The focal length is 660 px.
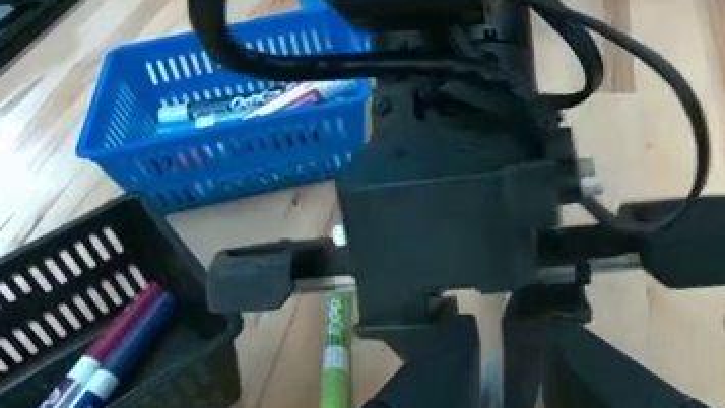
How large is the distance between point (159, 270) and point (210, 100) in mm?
151

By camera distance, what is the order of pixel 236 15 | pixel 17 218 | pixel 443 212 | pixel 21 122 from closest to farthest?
pixel 443 212
pixel 17 218
pixel 21 122
pixel 236 15

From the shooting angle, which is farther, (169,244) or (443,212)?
(169,244)

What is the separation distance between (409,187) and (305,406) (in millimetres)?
153

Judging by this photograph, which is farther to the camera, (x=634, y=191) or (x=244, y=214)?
(x=244, y=214)

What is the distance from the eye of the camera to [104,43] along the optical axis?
57.5cm

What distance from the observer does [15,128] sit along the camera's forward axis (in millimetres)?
496

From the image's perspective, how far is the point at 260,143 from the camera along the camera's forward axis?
14.22 inches

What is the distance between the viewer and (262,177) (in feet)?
1.25

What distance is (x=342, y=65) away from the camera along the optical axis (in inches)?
7.33

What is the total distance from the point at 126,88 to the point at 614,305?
316mm

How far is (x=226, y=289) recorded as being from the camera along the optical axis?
22.8 centimetres

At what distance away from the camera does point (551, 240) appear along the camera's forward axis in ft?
0.69

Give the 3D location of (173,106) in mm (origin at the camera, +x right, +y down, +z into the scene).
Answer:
(-119, -62, 444)

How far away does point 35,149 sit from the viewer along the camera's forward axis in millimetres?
473

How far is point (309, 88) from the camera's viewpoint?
369 mm

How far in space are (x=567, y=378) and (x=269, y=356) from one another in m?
0.23

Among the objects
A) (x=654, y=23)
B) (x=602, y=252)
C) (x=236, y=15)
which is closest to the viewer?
(x=602, y=252)

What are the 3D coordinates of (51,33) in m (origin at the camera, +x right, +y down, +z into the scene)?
(-0.261, -0.144, 0.605)

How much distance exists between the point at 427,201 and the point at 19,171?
37.6 cm

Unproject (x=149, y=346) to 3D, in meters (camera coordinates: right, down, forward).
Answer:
(-0.097, 0.066, 0.317)

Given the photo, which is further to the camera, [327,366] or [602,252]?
[327,366]
